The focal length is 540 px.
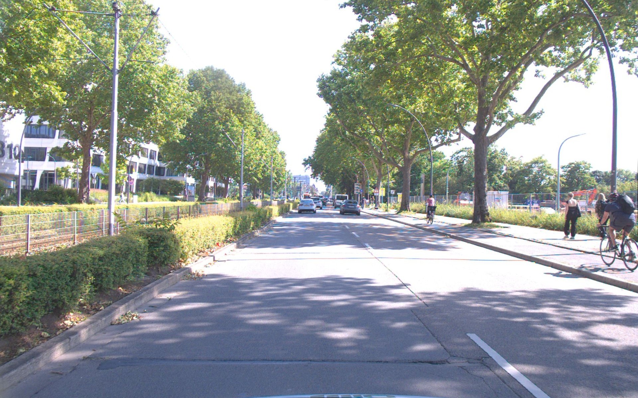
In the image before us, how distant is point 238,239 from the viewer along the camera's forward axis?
59.9 ft

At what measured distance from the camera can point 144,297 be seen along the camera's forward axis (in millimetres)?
7800

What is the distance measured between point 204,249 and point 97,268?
22.0 feet

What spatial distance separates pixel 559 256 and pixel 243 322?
11.1 meters

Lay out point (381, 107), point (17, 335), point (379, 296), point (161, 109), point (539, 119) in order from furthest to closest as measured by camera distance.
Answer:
point (161, 109) → point (381, 107) → point (539, 119) → point (379, 296) → point (17, 335)

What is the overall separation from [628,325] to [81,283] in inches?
269

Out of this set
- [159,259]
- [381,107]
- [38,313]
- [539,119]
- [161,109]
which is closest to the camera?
[38,313]

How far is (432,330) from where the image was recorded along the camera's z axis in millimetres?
6388

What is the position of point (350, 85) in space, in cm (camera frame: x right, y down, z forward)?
(247, -999, 5072)

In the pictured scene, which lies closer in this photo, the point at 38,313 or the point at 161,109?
the point at 38,313

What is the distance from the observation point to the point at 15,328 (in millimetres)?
4873

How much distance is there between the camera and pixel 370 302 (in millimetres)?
8024

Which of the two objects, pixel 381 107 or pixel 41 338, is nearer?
pixel 41 338

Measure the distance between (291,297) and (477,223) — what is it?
845 inches

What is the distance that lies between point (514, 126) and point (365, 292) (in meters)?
22.0

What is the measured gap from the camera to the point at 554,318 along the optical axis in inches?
283

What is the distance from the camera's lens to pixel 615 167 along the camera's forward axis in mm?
15735

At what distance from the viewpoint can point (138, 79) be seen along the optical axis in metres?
44.3

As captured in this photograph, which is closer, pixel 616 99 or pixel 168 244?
pixel 168 244

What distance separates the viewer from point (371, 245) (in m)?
17.9

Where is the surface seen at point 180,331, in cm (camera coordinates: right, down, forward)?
(-166, 151, 623)

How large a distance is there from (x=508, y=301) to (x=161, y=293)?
216 inches

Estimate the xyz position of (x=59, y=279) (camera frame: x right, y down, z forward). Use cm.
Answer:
(-280, 84, 569)
